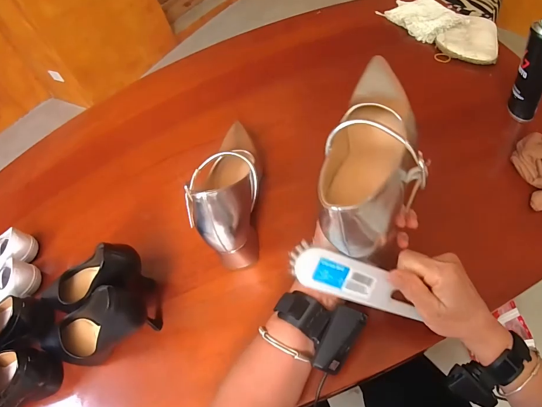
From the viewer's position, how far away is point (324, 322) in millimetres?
349

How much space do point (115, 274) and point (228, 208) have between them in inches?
5.81

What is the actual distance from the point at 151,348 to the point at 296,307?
0.704 ft

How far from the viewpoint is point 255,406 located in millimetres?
310

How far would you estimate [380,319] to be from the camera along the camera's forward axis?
0.426 metres

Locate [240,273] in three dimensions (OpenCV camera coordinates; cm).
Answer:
(-3.8, 8.8, 45.1)

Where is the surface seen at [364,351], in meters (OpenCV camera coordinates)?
(0.113, 0.176, 0.397)

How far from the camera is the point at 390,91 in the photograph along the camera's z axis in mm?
367

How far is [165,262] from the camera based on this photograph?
1.579 ft

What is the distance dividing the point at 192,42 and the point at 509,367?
2.604 m

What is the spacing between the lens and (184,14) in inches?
94.94

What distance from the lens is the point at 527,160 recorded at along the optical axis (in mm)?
421

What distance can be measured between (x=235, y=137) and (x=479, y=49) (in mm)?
497

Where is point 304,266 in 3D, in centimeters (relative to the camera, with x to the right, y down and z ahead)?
(2.8, 5.2, 29.4)

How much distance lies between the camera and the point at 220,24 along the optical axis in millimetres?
2468

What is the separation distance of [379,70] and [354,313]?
0.875ft

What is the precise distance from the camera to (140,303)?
0.379 meters
